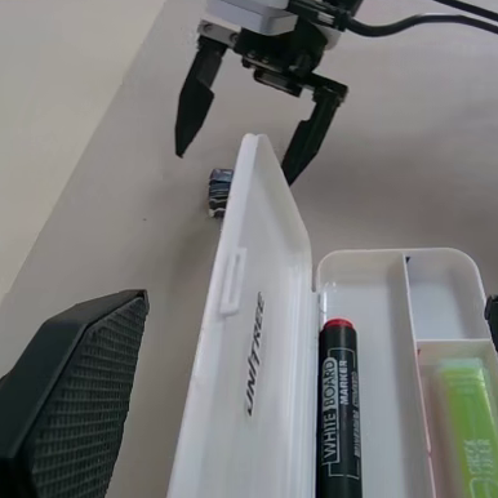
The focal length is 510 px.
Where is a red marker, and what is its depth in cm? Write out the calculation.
Position in the image: (339, 419)
Edge pixels: (318, 450), (360, 450)
Size in pixels = 360 - 318 = 42 px
Real size ≈ 1.7 cm
Depth = focal length × real size / size in pixels = 510 × 1.7 / 42 = 20.6 cm
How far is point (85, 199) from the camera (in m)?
0.353
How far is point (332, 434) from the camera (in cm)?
20.9
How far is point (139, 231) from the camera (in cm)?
32.6
